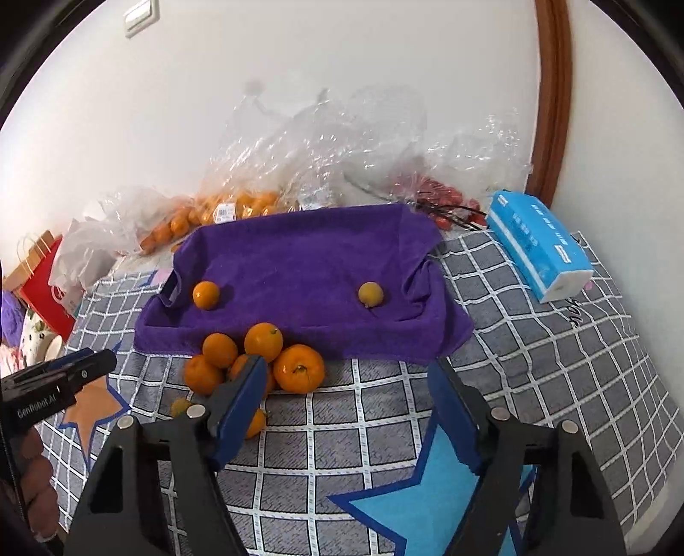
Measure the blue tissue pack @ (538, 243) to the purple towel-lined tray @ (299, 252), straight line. ~0.302 meters.
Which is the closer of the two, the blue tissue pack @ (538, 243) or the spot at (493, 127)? The blue tissue pack @ (538, 243).
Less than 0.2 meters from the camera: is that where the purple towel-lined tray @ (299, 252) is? Nope.
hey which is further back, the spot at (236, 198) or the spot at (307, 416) The spot at (236, 198).
